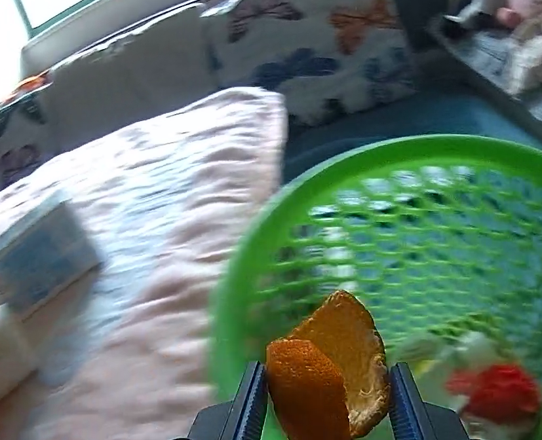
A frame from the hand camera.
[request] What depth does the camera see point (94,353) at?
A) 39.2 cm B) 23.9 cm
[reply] B
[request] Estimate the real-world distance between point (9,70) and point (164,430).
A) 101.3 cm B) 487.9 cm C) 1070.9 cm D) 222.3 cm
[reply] D
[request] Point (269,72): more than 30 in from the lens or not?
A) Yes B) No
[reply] A
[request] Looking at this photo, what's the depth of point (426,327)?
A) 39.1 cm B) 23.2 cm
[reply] A
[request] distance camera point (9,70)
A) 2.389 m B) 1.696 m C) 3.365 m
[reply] B
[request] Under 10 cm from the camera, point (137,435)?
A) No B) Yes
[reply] A
